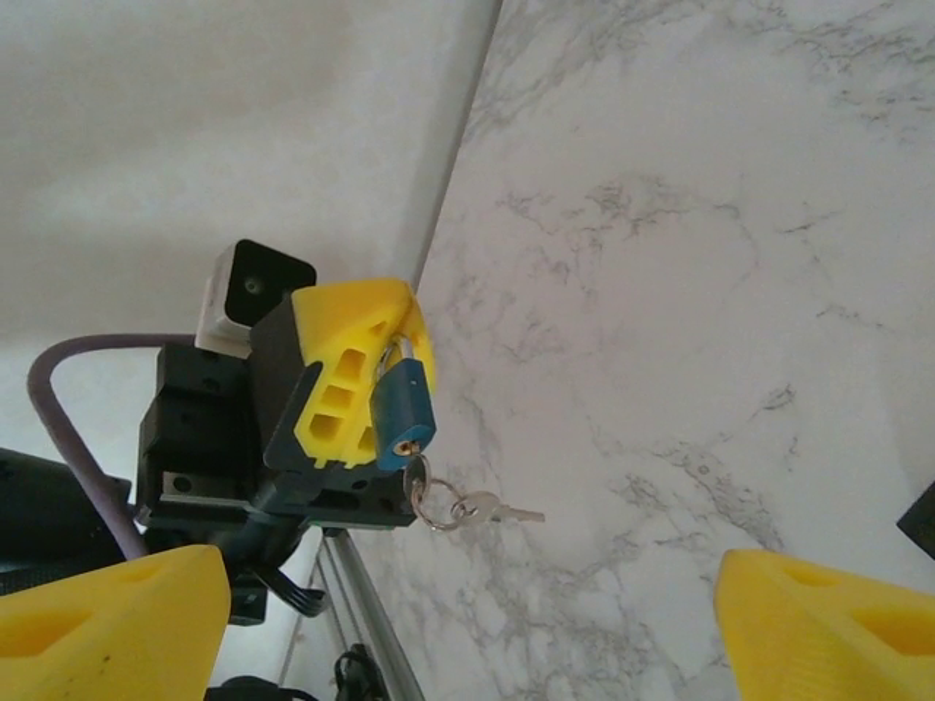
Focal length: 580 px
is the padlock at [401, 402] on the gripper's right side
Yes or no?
No.
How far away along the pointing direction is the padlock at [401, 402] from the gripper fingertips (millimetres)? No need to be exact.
77 mm.
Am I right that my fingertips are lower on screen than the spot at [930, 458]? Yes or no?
Yes.
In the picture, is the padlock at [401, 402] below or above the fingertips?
Above.
